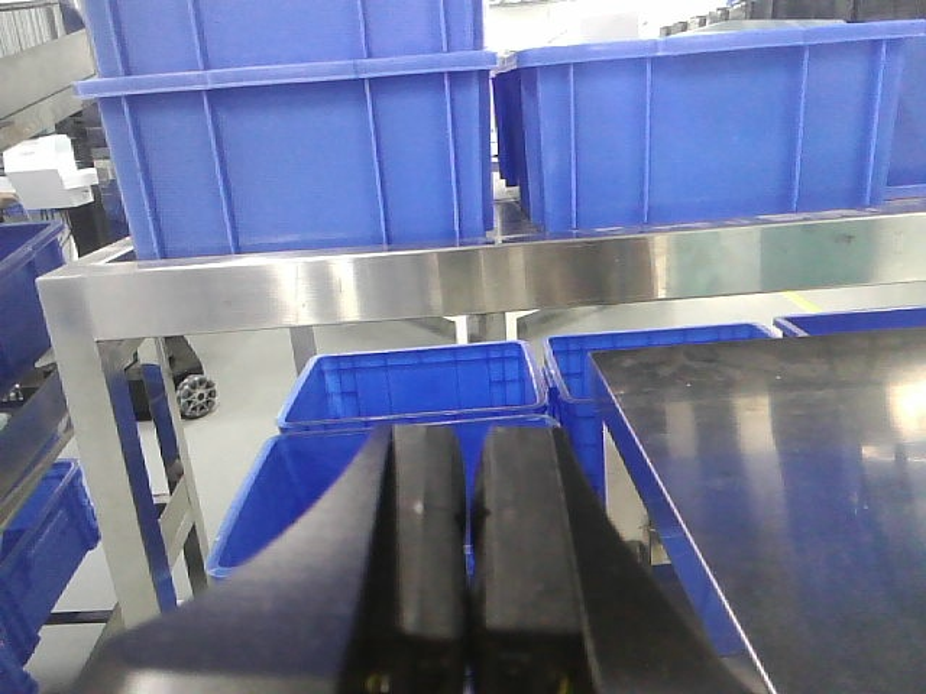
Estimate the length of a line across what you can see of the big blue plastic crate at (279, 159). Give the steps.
True span ~ 32.5 cm
Edges: (117, 170), (488, 146)
Apparent span = sqrt((488 - 117)**2 + (170 - 146)**2) = 372 px
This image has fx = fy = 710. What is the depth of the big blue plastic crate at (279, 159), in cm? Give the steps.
Depth = focal length * true span / apparent span = 710 * 32.5 / 372 = 62.0 cm
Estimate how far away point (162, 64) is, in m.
0.60
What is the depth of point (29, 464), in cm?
94.5
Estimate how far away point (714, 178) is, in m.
0.65
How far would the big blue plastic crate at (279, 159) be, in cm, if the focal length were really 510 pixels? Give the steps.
Depth = focal length * true span / apparent span = 510 * 32.5 / 372 = 44.6 cm
